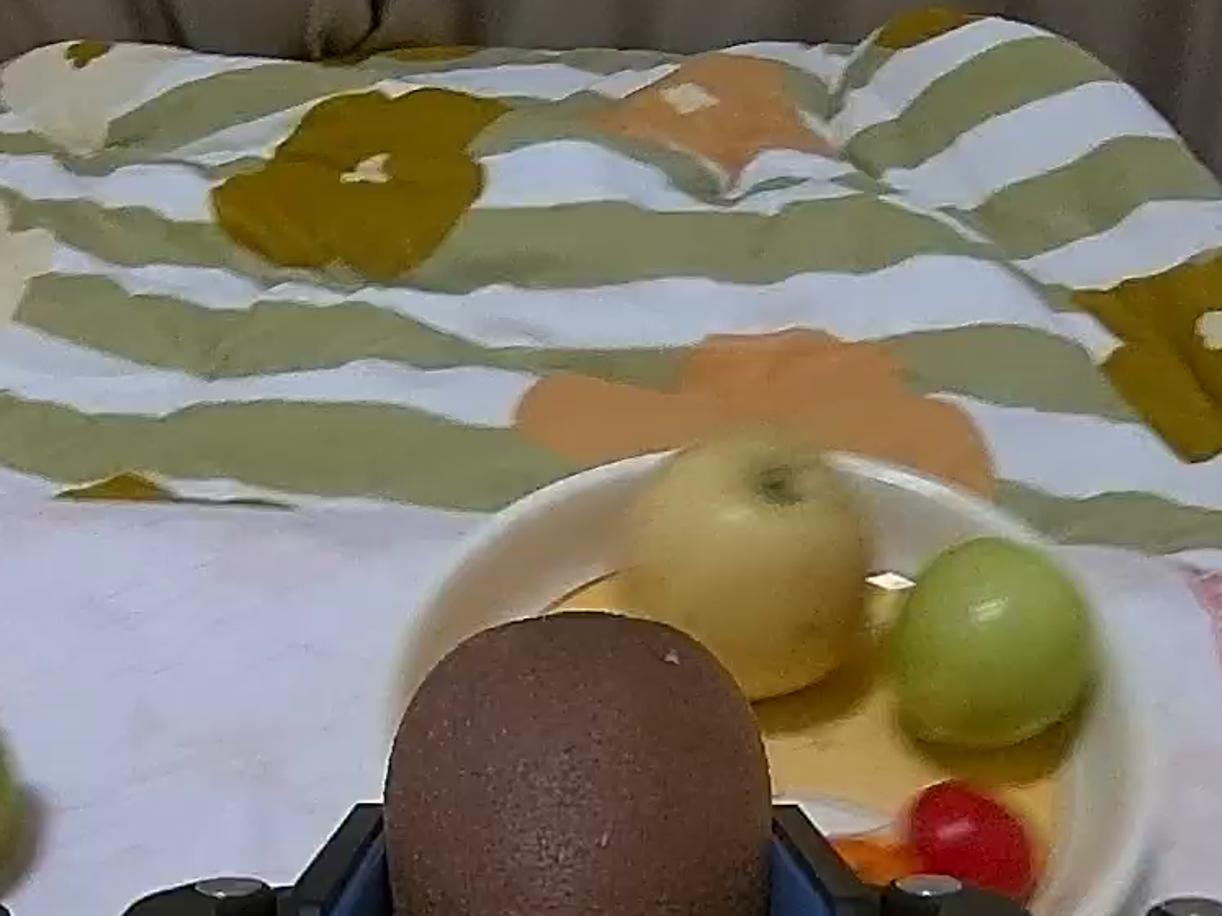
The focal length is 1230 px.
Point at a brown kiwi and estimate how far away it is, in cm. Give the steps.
Pixel: (578, 843)
Edge pixels: (385, 853), (771, 853)
Apparent span = 771 - 385 = 386 px
Actual span ~ 4.0 cm
Depth = focal length * actual span / apparent span = 1230 * 4.0 / 386 = 12.7 cm
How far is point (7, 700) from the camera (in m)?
0.346
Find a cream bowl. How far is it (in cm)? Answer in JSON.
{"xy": [1123, 663], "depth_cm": 29.7}
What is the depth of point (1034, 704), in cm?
28.8
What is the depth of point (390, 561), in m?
0.389
